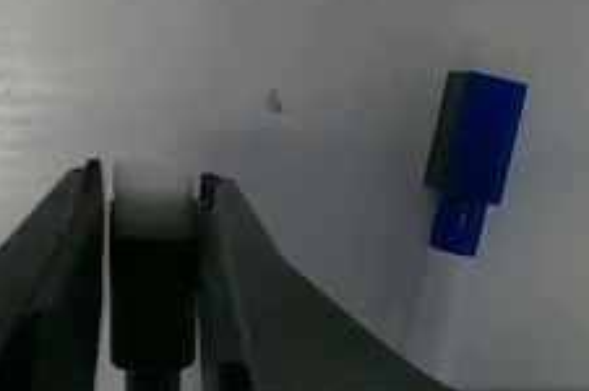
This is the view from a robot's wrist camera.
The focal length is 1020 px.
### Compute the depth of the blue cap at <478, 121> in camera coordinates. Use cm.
18.3 cm

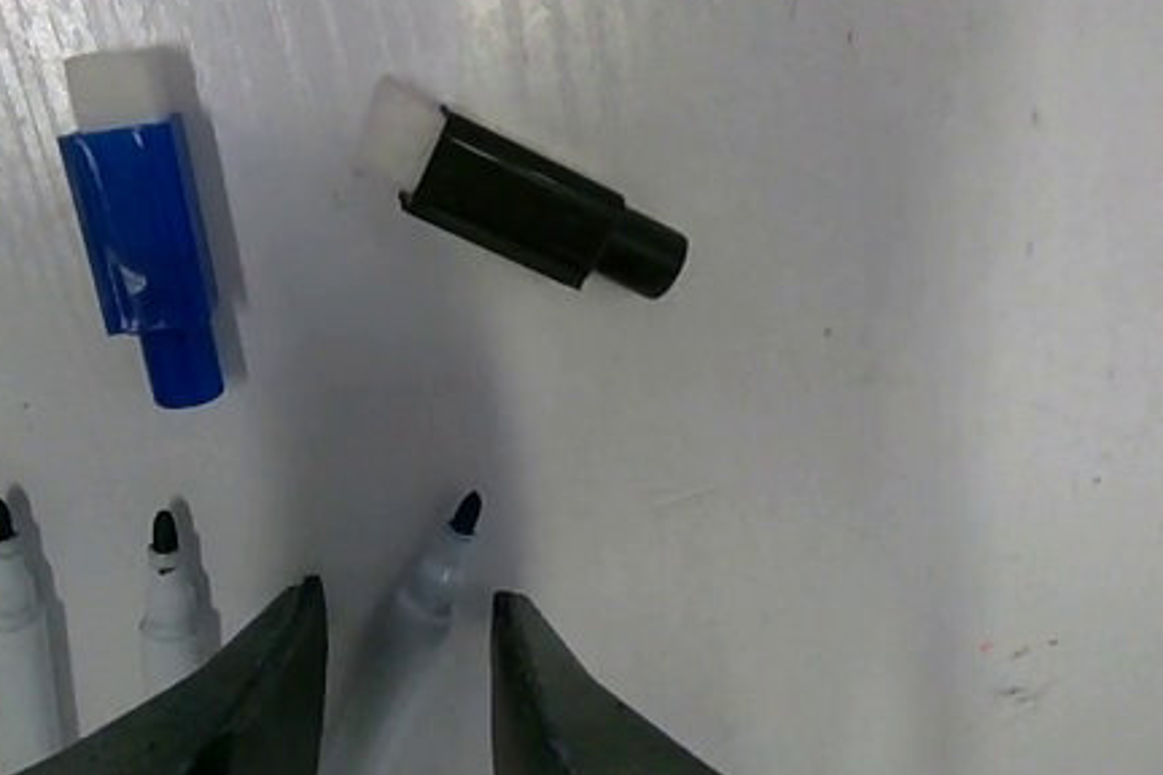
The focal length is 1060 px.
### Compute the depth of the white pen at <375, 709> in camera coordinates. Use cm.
16.0 cm

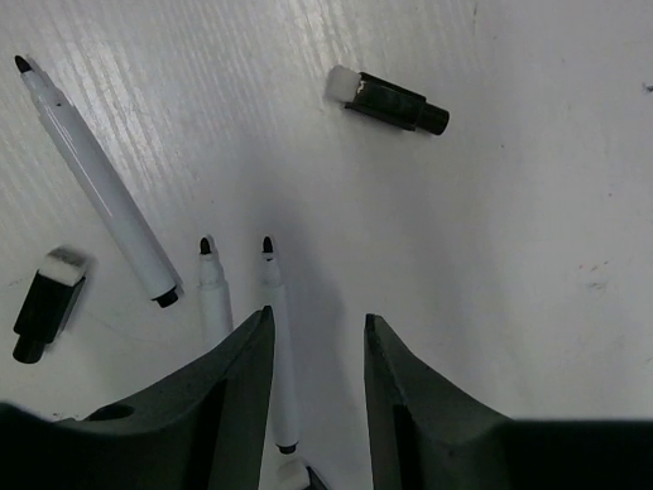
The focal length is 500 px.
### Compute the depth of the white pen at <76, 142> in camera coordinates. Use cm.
15.2 cm

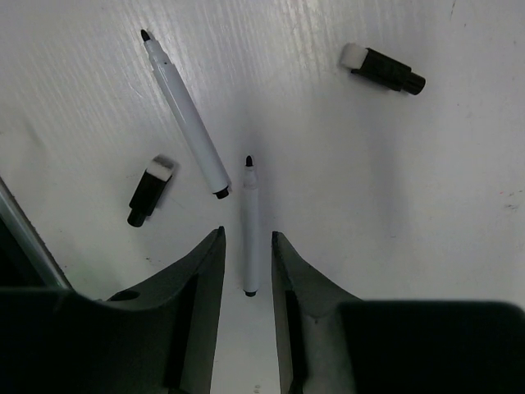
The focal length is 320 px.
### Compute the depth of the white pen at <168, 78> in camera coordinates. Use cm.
15.3 cm

